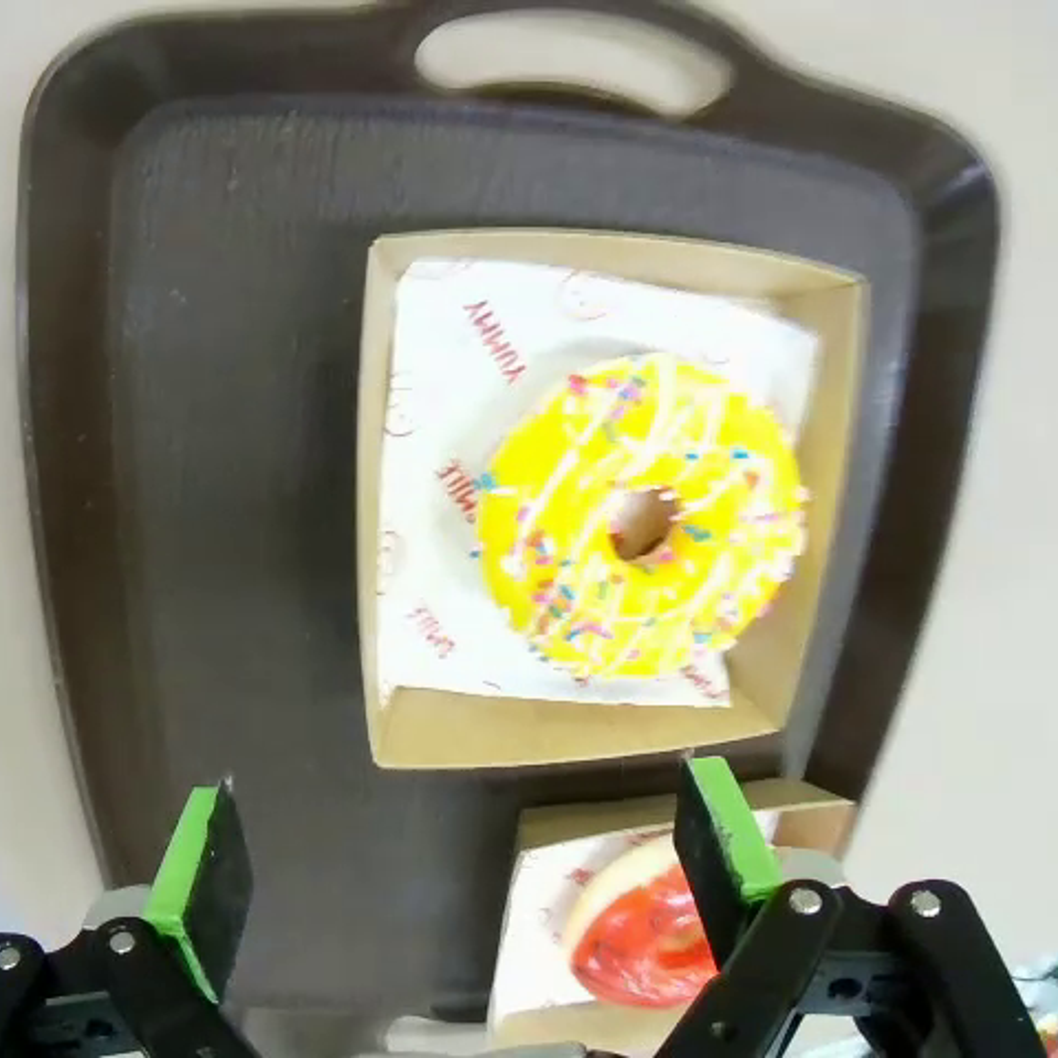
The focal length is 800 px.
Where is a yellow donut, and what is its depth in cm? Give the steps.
Position in the image: (642, 519)
Edge pixels: (523, 631), (759, 406)
Apparent span = sqrt((759 - 523)**2 + (631 - 406)**2) = 326 px
Real span ~ 8.9 cm
Distance from the camera = focal length * real span / apparent span = 800 * 8.9 / 326 = 21.8 cm
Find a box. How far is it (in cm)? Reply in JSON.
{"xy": [422, 728], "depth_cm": 24.2}
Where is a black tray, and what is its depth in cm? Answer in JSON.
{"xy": [214, 164], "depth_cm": 19.2}
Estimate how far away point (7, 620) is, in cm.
23.1
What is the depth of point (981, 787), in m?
0.34
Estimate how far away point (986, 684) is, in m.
0.31
